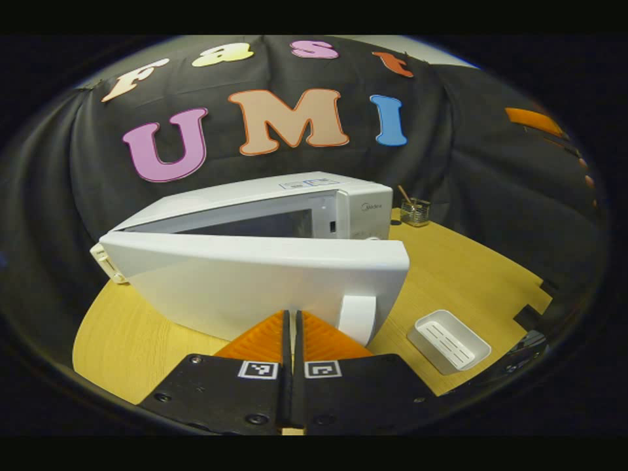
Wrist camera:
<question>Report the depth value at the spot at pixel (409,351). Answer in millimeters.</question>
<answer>240</answer>
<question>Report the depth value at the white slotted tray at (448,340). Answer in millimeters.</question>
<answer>237</answer>
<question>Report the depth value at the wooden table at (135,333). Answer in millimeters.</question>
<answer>258</answer>
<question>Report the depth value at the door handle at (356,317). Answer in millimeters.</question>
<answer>119</answer>
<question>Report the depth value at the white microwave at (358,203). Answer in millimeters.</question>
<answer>264</answer>
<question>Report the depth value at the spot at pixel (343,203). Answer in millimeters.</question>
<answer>269</answer>
